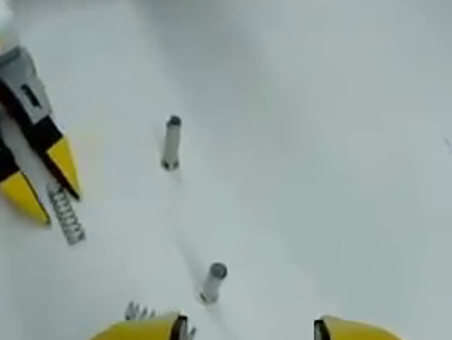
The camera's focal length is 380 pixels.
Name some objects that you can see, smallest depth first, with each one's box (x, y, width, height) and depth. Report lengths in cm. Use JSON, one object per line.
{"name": "small metal cylinder", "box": [200, 262, 27, 42], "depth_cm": 25.9}
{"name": "metal spring", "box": [47, 182, 38, 63], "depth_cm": 28.1}
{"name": "small metal cylinder", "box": [162, 116, 20, 55], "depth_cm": 29.5}

